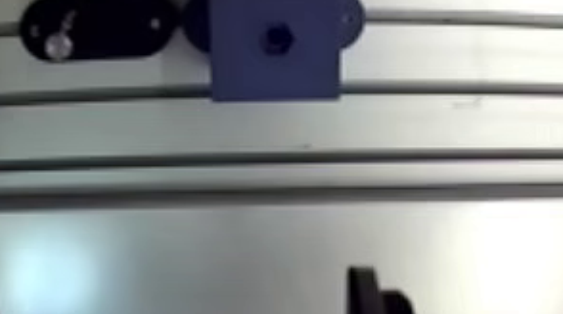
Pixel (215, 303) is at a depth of 547 mm.
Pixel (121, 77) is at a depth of 491 mm.
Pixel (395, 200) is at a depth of 522 mm.
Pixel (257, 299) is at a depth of 547 mm.
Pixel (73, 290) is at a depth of 536 mm.
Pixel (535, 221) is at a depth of 529 mm.
